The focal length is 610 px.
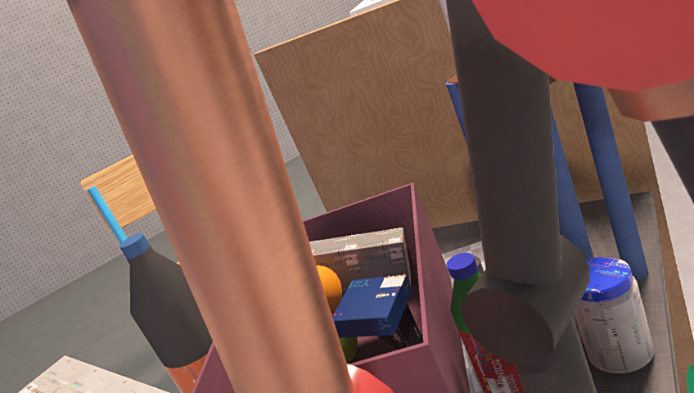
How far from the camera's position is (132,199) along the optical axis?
1.952 meters

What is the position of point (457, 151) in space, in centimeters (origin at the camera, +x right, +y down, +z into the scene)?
(19.4, -7.9, 107.4)

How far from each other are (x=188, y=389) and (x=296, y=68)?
59.9cm

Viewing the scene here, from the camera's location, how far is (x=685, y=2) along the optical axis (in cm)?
17.1

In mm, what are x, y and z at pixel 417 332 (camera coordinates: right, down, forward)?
(95, 183, 818)

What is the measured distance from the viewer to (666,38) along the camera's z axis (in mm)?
177

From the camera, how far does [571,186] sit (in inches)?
27.43

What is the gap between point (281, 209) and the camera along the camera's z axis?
35.5 centimetres

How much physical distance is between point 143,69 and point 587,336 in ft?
1.814

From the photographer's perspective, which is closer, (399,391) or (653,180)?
(399,391)

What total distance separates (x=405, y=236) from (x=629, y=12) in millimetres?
764

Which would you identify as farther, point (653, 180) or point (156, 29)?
point (653, 180)

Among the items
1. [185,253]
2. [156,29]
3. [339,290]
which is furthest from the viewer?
[339,290]

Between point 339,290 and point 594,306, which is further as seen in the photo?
point 339,290

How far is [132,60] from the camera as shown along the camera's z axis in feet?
0.965

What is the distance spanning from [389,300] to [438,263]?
14.9cm

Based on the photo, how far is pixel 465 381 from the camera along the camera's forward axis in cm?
71.3

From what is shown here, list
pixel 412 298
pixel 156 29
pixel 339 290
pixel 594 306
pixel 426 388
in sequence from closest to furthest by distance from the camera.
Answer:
pixel 156 29 < pixel 426 388 < pixel 594 306 < pixel 339 290 < pixel 412 298

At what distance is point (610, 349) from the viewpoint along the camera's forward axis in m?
0.643

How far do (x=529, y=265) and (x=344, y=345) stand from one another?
0.411 m

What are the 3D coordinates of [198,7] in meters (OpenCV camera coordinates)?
(-0.072, -0.091, 0.294)

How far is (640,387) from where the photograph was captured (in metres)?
0.635

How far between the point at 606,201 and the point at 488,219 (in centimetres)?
35.8
